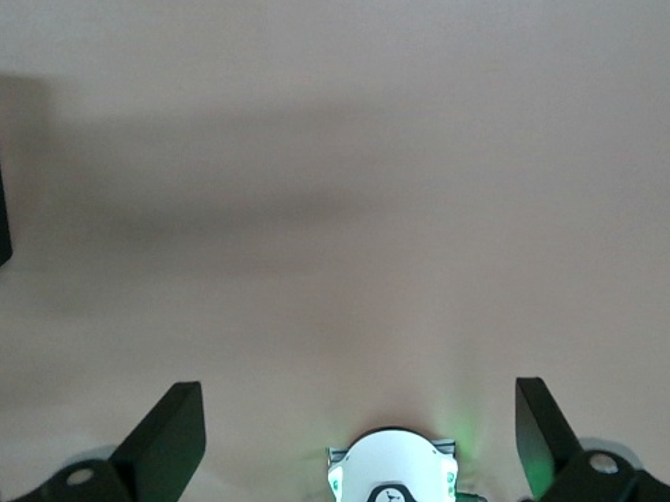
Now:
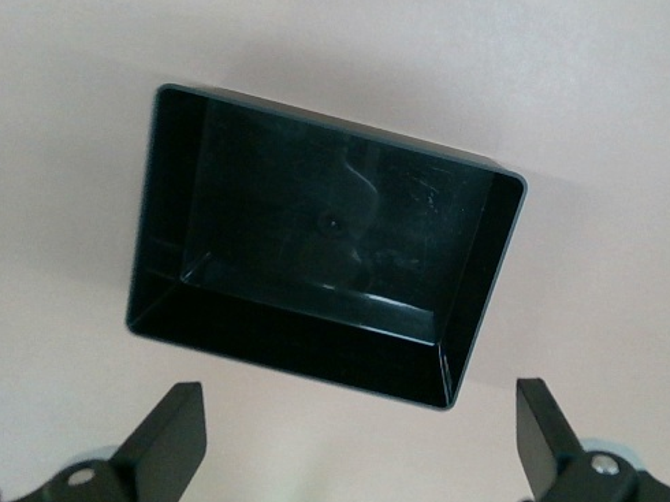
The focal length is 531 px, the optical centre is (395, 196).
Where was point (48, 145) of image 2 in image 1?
[136, 124]
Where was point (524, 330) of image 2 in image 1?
[609, 133]
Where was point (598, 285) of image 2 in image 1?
[663, 65]
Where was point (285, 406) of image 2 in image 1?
[419, 286]
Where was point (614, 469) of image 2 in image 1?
on the gripper
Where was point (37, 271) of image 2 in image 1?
[165, 243]
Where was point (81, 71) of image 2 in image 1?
[140, 45]
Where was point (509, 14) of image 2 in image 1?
out of view
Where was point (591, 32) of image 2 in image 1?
out of view
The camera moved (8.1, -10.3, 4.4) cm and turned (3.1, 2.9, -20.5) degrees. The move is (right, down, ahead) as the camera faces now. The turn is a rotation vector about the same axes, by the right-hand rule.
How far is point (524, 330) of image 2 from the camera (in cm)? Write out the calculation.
Same point in image 1: (609, 133)
Lens distortion: small
With the camera's turn undone = (609, 133) rotated by (-3.1, -2.9, 20.5) degrees = (582, 235)
Disparity in y = 235 − 330 = -95 px
Pixels from centre = 235 − 196 = 39 px
Depth = (focal length × move down − pixels from centre × move ahead) / disparity = (531 × (-10.3) − 39 × 4.4) / (-95) = (-5469.3 − 171.6) / (-95) = -5640.9 / (-95) = 59.4 cm
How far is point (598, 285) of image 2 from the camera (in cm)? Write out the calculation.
Same point in image 1: (663, 65)
Lens distortion: small
With the camera's turn undone = (663, 65) rotated by (-3.1, -2.9, 20.5) degrees = (652, 191)
Disparity in y = 191 − 285 = -94 px
Pixels from centre = 191 − 196 = -5 px
Depth = (focal length × move down − pixels from centre × move ahead) / disparity = (531 × (-10.3) − (-5) × 4.4) / (-94) = (-5469.3 − (-22)) / (-94) = -5447.3 / (-94) = 58.0 cm
